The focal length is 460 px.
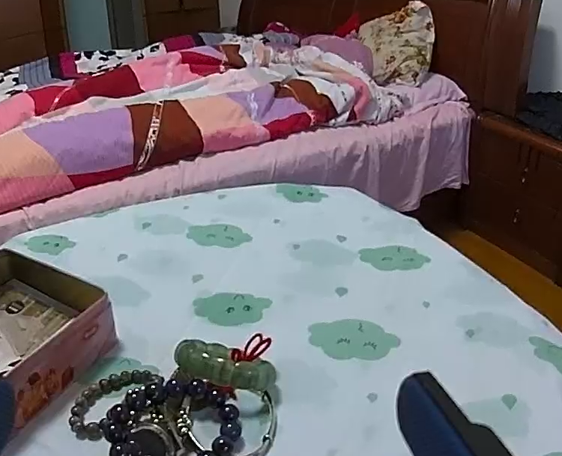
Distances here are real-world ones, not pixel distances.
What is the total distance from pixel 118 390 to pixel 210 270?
0.530ft

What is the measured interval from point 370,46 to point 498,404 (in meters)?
1.764

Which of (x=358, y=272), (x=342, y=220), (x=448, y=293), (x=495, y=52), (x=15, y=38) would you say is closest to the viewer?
(x=448, y=293)

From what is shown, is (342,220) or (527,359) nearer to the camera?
(527,359)

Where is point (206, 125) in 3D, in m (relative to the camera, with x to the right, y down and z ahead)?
(-0.190, -0.269, 1.168)

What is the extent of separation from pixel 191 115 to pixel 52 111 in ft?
1.283

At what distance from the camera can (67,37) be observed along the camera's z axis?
8.952ft

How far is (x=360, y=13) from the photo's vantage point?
2015 millimetres

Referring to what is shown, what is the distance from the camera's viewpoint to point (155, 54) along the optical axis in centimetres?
217.4

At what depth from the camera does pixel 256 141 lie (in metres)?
1.232

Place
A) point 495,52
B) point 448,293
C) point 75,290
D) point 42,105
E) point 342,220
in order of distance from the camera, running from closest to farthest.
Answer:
point 75,290
point 448,293
point 342,220
point 42,105
point 495,52

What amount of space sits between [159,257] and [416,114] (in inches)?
51.04

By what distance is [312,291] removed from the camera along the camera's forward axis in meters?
0.406

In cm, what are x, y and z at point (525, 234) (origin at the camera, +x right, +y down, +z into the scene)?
(88.9, 1.6, 149.0)

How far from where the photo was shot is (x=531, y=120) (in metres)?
1.450

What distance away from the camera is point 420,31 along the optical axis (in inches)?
67.08

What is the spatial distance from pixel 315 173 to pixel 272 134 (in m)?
0.161

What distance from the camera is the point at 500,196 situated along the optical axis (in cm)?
154.8

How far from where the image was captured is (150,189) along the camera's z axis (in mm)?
1027

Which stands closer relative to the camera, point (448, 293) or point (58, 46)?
point (448, 293)

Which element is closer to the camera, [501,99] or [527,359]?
[527,359]

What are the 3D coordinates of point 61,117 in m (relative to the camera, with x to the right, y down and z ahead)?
(-0.546, -0.287, 1.046)

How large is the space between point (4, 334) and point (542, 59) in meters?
1.979
